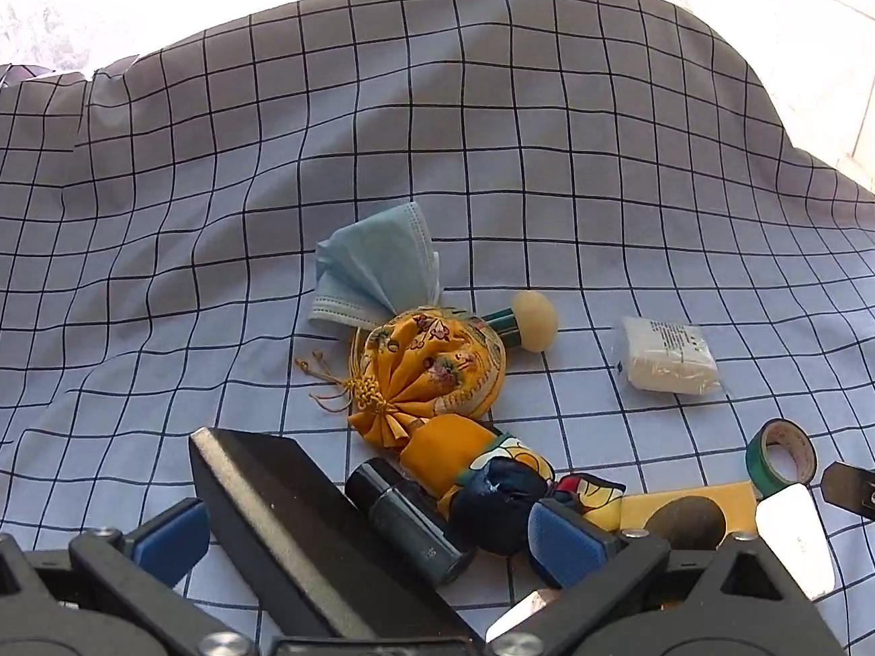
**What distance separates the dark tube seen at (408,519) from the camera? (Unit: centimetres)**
Close to 21.9 centimetres.

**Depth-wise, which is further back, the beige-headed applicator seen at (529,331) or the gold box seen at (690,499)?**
I think the beige-headed applicator.

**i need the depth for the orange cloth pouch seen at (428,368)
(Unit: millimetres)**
It's about 254 millimetres away.

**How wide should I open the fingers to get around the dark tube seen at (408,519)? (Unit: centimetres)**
Probably around 2.8 centimetres.

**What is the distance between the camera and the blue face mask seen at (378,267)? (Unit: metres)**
0.290 metres.

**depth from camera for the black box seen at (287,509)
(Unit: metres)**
It's 0.198 metres away.

